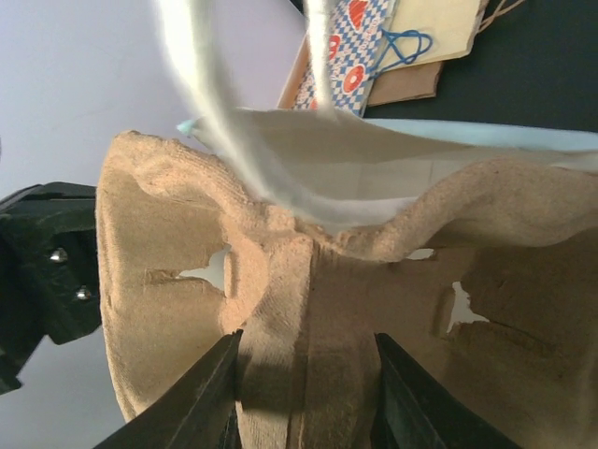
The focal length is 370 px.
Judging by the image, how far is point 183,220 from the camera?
13.0cm

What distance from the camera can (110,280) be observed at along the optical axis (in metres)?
0.131

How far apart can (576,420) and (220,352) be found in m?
0.107

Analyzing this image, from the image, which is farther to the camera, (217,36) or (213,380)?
(217,36)

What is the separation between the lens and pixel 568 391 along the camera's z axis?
0.354 feet

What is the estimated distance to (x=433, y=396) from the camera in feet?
0.208

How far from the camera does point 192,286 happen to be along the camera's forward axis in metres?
0.138

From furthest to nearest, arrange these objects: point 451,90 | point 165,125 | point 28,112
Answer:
point 165,125 → point 28,112 → point 451,90

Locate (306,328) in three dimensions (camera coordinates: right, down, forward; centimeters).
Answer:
(0.2, 2.1, 7.6)

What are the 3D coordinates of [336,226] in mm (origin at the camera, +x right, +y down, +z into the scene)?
(9, 0, 77)

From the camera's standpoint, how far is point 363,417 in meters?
0.077

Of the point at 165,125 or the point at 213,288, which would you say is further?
the point at 165,125

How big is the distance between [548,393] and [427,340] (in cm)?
3.7

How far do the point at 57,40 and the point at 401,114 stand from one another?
499 mm

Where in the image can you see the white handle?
(201, 84)

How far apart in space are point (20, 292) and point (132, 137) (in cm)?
11.0

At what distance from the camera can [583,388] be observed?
10.7 centimetres

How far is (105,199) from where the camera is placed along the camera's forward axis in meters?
0.120
